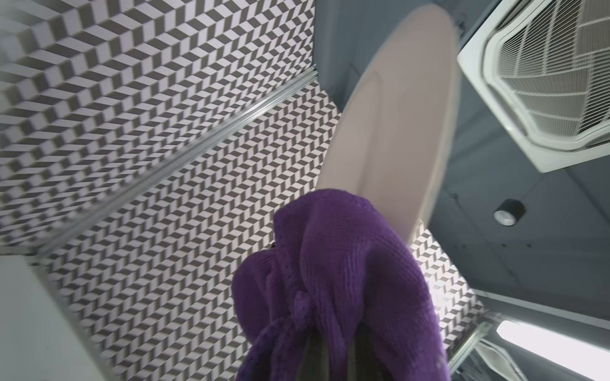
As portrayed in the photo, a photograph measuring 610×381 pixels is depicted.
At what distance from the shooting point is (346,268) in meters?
0.07

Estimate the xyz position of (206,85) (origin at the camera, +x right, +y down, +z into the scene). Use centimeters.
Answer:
(-27.5, -26.7, 54.2)

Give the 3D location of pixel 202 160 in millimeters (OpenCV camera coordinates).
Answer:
(-363, -111, 691)

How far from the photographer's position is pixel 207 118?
637 millimetres

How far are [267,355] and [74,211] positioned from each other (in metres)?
0.80

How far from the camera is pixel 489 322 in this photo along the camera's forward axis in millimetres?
633

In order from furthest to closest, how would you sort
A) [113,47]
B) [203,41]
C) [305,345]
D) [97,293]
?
1. [97,293]
2. [203,41]
3. [113,47]
4. [305,345]

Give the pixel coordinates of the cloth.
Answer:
[346, 280]

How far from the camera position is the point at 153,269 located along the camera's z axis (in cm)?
62.1

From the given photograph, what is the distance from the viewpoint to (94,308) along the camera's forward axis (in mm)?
581

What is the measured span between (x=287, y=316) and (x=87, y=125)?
23.07 inches

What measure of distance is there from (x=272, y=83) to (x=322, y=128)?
0.710 ft

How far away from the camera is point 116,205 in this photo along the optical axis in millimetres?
623

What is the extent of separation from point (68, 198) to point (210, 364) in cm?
54.7

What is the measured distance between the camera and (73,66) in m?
0.34

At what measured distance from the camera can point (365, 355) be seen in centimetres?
6.5

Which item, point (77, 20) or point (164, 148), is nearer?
point (77, 20)

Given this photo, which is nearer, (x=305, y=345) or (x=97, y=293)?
(x=305, y=345)
